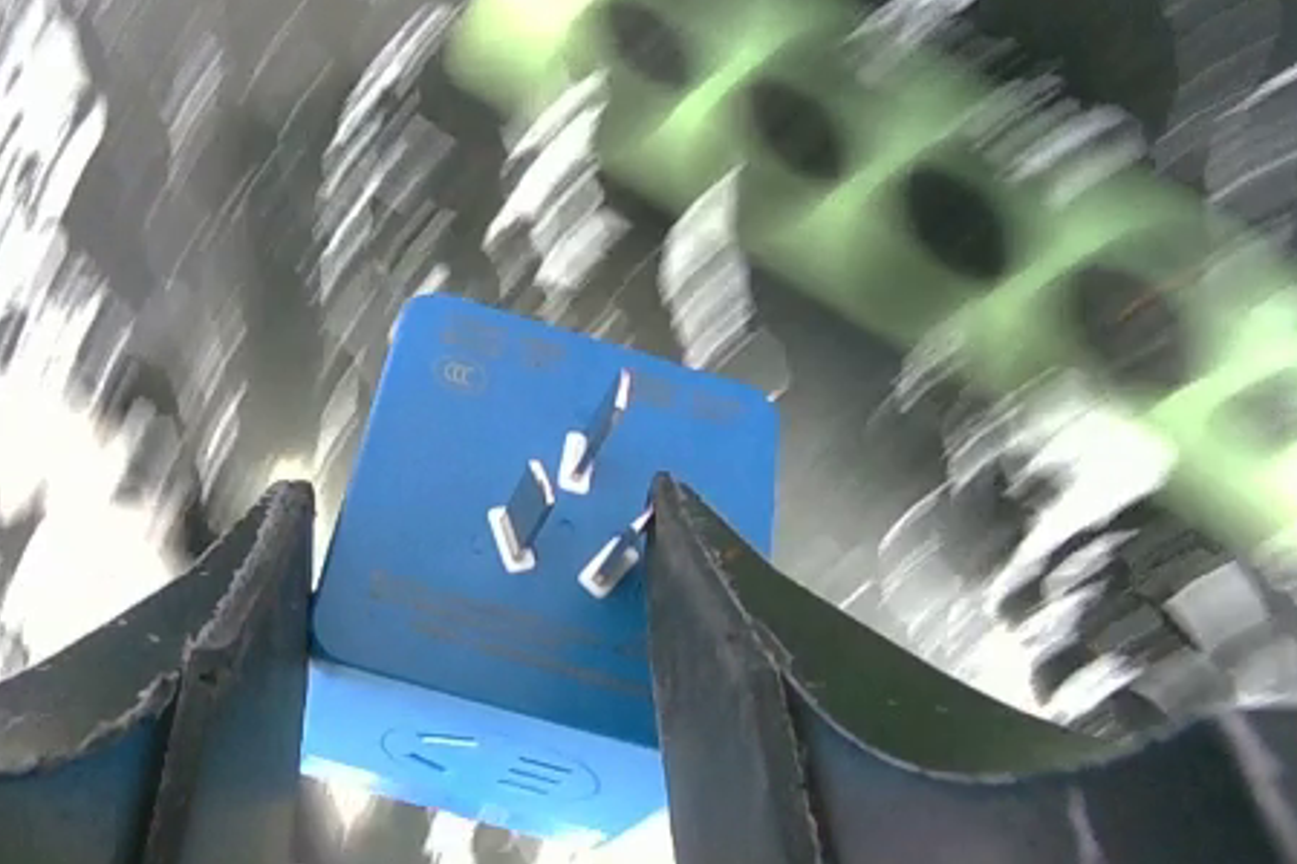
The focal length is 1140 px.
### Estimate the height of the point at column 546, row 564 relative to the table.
0.192m.

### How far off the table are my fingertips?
0.192m.

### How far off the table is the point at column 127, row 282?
0.000m.

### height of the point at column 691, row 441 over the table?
0.168m.

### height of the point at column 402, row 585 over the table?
0.204m.

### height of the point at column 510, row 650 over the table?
0.202m.

